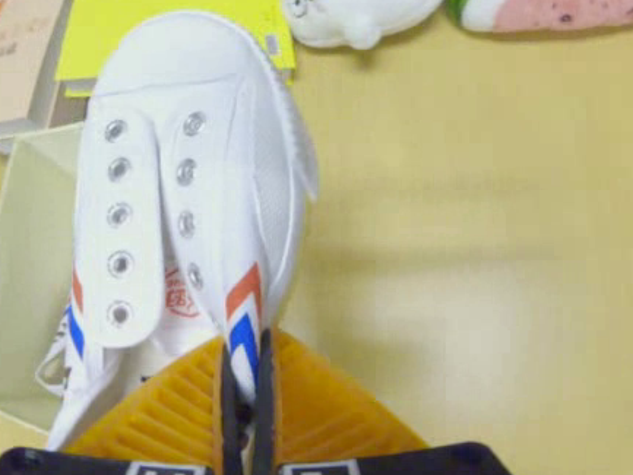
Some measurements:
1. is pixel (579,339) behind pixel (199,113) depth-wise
yes
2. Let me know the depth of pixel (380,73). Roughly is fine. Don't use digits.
four hundred eighty-eight millimetres
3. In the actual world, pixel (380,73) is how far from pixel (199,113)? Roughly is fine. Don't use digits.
three hundred ninety-three millimetres
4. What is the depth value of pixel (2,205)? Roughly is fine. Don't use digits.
three hundred twenty-eight millimetres
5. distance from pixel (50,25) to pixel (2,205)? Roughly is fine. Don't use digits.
two hundred eighty-eight millimetres
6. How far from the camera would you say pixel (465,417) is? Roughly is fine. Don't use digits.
three hundred sixty-seven millimetres
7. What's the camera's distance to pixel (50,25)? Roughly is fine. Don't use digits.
four hundred thirty-nine millimetres
